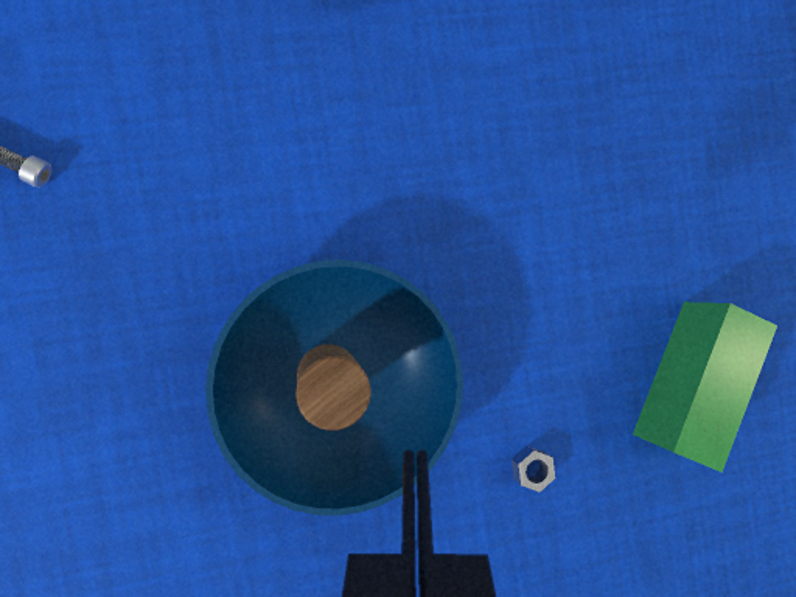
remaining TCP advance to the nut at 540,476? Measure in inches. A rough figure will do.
The nut at 540,476: 5 inches.
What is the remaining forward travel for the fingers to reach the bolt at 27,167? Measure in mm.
About 100 millimeters.
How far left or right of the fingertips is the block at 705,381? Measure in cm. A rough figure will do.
Probably 15 centimeters to the right.
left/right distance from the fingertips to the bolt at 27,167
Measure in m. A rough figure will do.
0.17 meters to the left.
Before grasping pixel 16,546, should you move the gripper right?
no
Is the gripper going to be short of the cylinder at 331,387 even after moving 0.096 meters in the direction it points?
no
